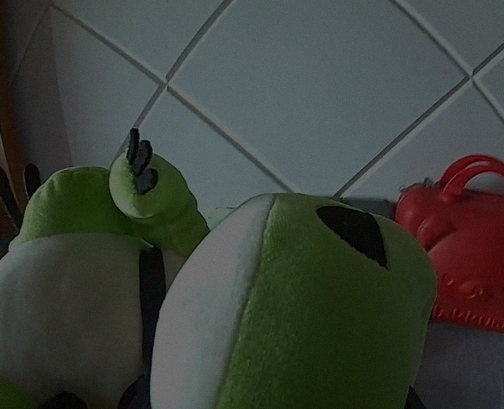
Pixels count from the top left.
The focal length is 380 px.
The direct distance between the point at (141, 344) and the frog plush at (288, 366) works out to 6.0 cm.
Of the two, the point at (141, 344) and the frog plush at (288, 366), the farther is the point at (141, 344).
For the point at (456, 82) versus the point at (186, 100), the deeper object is the point at (186, 100).
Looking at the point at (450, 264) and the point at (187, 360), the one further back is the point at (450, 264).
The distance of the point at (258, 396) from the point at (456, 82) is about 70.6 cm.
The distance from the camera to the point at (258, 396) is 7.7 cm.
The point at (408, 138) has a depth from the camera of 67.0 cm.
